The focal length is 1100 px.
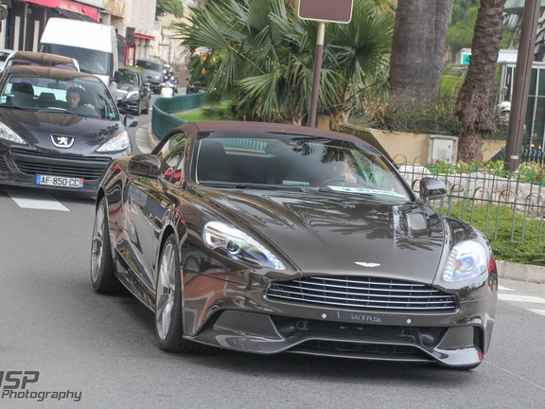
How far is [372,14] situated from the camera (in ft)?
72.6

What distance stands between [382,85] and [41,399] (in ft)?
59.2

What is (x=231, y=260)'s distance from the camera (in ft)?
18.7

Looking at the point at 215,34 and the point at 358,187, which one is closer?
the point at 358,187

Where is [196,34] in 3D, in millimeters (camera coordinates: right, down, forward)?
(-1564, -3487, 22621)

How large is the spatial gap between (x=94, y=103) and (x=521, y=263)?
6.54m

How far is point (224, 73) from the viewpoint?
22.6 meters

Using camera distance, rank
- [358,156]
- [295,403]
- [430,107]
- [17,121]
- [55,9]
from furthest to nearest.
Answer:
[55,9]
[430,107]
[17,121]
[358,156]
[295,403]

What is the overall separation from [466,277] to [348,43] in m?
15.8

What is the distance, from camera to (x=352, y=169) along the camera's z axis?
733 cm

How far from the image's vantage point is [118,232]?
25.3ft

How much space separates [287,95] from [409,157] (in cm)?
323

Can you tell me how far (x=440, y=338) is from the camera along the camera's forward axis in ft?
19.4

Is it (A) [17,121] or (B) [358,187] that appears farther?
(A) [17,121]

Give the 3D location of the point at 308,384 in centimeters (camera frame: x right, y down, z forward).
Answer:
(19, 93, 571)

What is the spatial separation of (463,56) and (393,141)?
29.3 meters

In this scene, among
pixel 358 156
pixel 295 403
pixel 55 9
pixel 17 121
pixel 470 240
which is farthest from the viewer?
pixel 55 9

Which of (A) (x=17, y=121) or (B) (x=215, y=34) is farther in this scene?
(B) (x=215, y=34)

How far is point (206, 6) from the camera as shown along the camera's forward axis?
23.9 m

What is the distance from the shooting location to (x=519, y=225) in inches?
501

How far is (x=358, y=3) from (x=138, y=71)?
68.4ft

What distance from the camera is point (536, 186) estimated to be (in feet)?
52.1

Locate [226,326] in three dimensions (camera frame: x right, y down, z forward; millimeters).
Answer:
(-239, 632, 5728)
